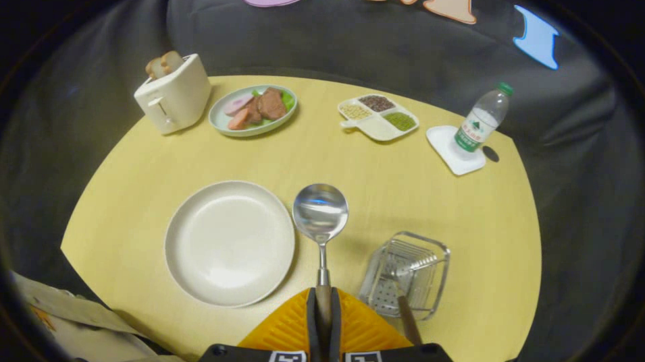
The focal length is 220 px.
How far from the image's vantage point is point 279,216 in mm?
319

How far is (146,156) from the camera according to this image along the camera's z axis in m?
0.43

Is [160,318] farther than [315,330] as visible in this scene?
Yes

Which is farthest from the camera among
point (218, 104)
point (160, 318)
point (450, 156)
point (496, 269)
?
point (218, 104)

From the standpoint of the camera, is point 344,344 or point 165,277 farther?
point 165,277

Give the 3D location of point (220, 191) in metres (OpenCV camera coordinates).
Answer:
(-0.169, 0.016, 0.341)

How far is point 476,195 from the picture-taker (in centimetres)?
36.9

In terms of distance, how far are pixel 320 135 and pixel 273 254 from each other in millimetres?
285

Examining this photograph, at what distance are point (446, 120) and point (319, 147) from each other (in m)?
0.37

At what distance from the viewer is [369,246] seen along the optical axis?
0.31 meters

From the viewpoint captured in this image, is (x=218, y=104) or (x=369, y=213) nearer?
(x=369, y=213)

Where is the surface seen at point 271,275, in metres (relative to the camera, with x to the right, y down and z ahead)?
(-0.071, 0.145, 0.268)

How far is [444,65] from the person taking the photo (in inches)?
19.16

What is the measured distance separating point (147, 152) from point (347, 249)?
1.810 feet

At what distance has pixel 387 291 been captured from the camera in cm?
25.8

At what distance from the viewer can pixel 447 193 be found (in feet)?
1.21

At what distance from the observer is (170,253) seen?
0.887ft

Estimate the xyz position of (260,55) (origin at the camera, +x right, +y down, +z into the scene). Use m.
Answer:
(-0.217, -0.520, 0.643)

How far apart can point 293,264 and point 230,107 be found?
1.492ft

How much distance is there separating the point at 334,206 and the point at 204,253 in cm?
25.1

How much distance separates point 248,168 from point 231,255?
7.38 inches

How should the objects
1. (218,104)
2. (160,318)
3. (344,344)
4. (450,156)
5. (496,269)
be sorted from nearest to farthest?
(344,344) → (160,318) → (496,269) → (450,156) → (218,104)

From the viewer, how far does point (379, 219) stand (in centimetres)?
33.6
